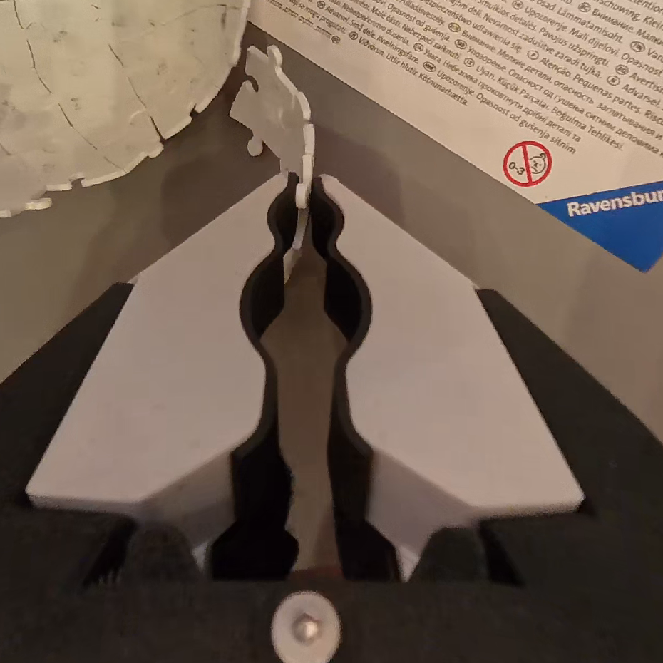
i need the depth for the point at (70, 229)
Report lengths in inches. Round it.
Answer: 8 inches.
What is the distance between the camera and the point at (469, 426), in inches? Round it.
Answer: 3 inches.
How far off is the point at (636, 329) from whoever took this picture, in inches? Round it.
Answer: 6 inches.
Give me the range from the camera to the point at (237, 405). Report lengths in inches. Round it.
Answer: 3 inches.
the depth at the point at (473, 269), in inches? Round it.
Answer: 6 inches.
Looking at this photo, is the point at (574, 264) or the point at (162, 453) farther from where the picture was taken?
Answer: The point at (574, 264).
